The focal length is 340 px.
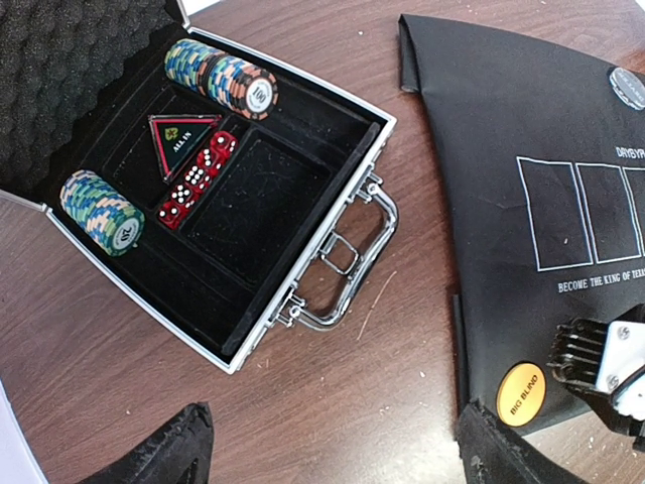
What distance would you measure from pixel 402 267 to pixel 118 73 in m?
0.279

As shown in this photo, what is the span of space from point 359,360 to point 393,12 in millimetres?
329

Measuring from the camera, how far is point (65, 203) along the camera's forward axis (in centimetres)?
20.2

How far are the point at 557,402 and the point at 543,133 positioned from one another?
9.22 inches

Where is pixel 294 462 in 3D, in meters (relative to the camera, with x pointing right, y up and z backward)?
(-0.027, -0.153, -0.213)

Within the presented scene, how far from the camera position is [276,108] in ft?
0.823

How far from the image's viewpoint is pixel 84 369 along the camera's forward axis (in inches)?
8.66

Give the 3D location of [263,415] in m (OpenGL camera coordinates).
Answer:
(-0.049, -0.117, -0.219)

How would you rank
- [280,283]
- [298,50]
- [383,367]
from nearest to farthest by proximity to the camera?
[280,283] → [383,367] → [298,50]

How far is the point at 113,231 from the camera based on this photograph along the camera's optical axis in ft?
0.656

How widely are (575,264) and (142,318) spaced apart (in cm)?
35.4

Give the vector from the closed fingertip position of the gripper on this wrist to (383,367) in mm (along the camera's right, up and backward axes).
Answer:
(35, -29, -133)

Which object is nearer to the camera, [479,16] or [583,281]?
[583,281]

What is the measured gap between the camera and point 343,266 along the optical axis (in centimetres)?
23.9

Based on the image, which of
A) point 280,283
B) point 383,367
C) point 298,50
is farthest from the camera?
point 298,50

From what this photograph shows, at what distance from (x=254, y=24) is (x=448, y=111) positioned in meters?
0.207

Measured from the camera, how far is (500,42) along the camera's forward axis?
10.70 inches

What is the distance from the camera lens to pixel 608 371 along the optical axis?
0.122 metres

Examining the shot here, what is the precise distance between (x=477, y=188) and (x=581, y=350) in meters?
0.144

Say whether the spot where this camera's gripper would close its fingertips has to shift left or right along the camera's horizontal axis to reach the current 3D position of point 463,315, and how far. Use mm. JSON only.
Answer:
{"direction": "right", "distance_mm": 90}

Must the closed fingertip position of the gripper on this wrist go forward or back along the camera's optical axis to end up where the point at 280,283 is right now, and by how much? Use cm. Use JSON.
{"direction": "forward", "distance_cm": 11.0}

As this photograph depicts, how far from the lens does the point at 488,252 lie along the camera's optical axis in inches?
9.01

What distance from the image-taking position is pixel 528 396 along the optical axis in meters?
0.208

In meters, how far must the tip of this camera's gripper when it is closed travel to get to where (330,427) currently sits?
0.144

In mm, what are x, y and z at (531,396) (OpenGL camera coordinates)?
(150, -109, -209)

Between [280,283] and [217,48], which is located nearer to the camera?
[280,283]

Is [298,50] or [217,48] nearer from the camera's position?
[217,48]
